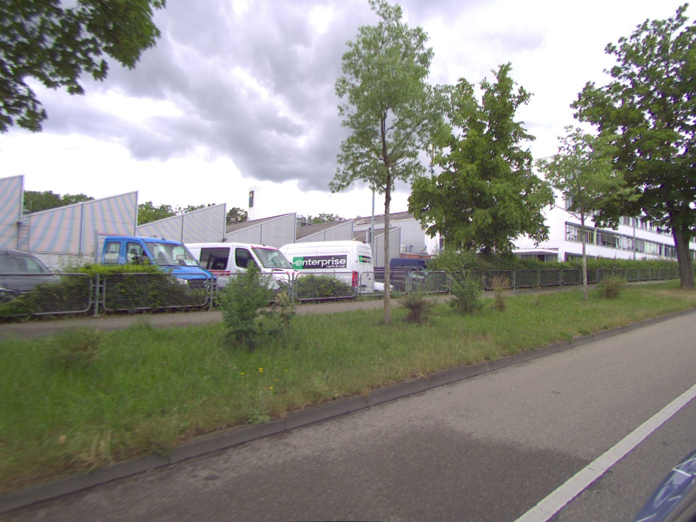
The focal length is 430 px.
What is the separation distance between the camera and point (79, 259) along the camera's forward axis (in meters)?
9.43

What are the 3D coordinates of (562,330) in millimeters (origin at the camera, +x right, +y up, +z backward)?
(3949, -1229, -8048)

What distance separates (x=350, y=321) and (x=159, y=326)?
145 inches

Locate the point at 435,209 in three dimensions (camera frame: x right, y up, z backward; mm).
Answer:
(4186, 2385, -20695)

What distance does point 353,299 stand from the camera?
13.9 meters

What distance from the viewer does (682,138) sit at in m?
18.5

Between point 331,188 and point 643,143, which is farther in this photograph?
point 643,143

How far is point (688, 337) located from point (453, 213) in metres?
13.0

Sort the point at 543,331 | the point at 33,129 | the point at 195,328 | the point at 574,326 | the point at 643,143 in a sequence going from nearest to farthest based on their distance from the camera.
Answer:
the point at 33,129
the point at 195,328
the point at 543,331
the point at 574,326
the point at 643,143

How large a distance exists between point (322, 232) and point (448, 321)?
154 feet

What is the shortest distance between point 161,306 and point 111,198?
35.5 m

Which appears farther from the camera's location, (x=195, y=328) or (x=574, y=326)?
(x=574, y=326)

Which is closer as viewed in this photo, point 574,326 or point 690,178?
point 574,326

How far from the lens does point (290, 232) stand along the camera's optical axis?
52.2 metres

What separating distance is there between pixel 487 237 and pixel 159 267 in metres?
13.9

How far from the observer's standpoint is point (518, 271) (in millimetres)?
20761

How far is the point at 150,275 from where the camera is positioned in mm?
9964

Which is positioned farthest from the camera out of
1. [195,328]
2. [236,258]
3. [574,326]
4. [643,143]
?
[643,143]

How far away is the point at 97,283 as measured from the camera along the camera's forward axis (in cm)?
908

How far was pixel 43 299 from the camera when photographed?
8.49 m

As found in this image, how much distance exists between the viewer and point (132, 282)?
9.58m

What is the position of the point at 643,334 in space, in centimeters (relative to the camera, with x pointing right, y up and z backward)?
(604, -144, -898)

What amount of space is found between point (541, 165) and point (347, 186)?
833 cm
